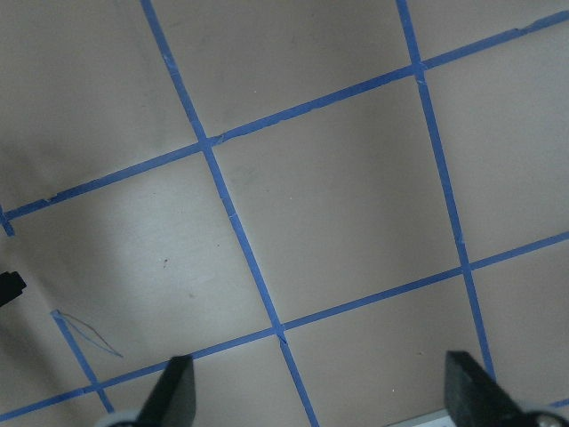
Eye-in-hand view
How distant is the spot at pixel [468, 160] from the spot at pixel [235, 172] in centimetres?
Approximately 25.9 cm.
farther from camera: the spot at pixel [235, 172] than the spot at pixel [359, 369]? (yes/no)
no
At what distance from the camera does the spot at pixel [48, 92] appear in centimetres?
Looks like 42.7 cm.
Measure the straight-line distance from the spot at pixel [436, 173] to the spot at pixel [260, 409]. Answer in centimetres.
Approximately 37.3 cm.
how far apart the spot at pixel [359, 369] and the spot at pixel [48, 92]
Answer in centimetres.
About 48.3 cm apart.
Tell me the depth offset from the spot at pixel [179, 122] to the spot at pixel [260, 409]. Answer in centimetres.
The gap is 10.6 cm.
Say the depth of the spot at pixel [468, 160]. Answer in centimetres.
Estimated at 45.8 cm.
